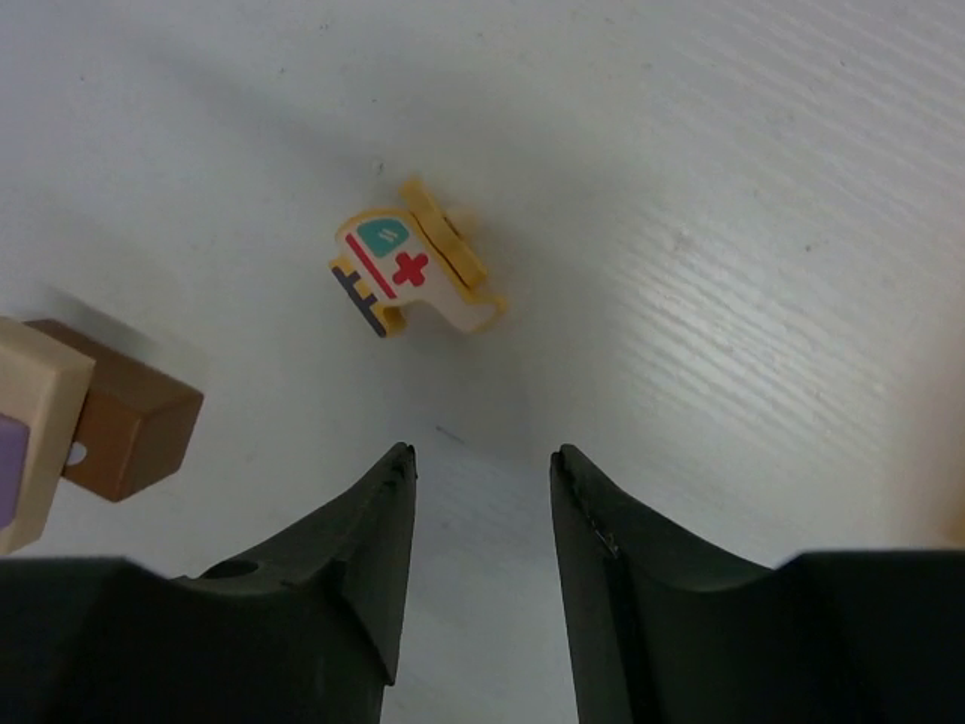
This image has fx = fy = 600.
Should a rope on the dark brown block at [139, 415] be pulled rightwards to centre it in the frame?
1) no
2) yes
2)

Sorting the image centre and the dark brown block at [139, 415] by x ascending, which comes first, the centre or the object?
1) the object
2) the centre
1)

